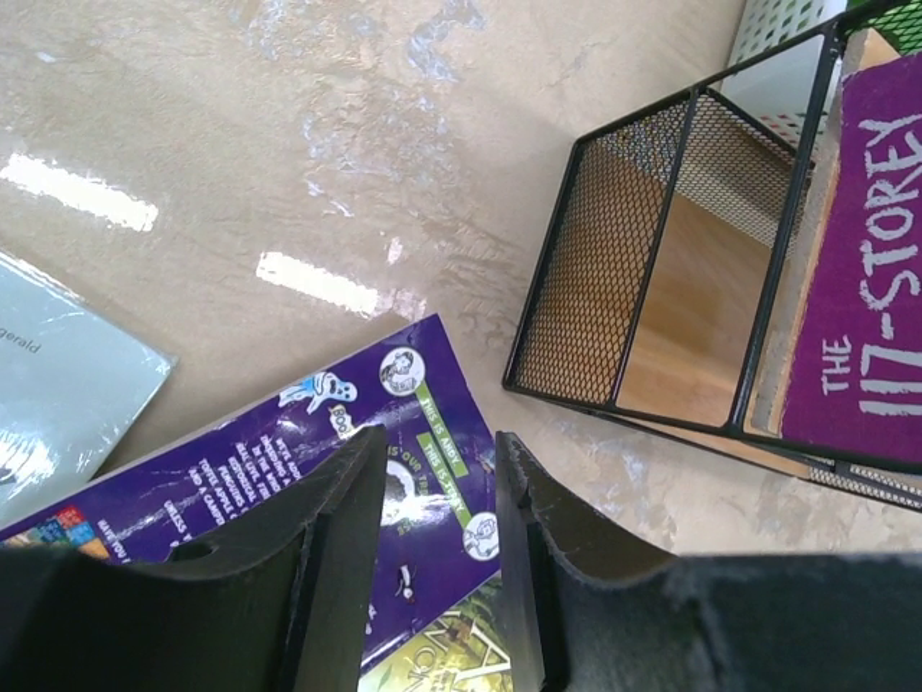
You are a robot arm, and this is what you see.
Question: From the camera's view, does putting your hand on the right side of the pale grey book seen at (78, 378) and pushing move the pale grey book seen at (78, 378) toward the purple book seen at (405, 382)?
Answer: no

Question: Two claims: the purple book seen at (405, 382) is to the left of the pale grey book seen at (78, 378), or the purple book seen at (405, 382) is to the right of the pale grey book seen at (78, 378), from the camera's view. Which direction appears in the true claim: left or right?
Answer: right

